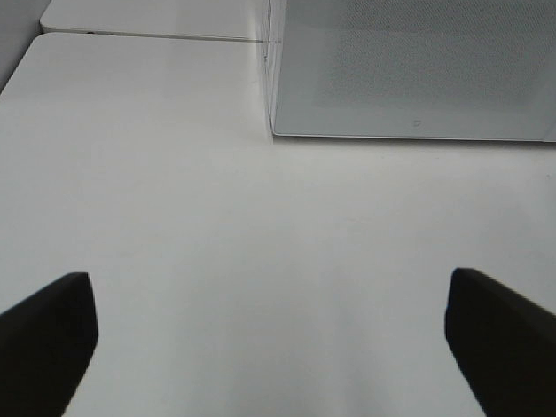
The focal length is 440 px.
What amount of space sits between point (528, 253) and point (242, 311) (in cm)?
28.5

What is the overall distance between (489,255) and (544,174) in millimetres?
153

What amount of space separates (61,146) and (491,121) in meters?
0.495

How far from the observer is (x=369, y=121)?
499mm

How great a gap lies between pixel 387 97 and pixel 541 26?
154 mm

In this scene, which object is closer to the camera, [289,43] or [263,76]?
[289,43]

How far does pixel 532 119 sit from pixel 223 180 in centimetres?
36.0

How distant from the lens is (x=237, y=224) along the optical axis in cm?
44.3

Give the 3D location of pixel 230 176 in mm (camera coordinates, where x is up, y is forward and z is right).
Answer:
(36, 486, -53)

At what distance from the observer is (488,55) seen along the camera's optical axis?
0.437m

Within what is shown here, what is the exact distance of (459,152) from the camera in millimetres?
528

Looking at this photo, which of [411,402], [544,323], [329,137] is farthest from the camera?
[329,137]

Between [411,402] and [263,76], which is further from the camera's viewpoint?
[263,76]

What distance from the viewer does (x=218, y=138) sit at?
52.5cm

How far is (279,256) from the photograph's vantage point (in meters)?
0.421

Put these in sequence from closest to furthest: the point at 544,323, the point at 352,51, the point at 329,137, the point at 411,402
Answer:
1. the point at 544,323
2. the point at 411,402
3. the point at 352,51
4. the point at 329,137

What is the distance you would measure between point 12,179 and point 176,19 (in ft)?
1.272

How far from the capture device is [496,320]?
101 millimetres

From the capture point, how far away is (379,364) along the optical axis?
1.184 ft

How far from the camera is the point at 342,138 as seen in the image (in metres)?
0.533

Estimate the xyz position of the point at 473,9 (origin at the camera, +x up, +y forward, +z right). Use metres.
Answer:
(0.183, 0.400, 0.179)

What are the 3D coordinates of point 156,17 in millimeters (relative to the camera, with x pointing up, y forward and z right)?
(314, 709, -200)
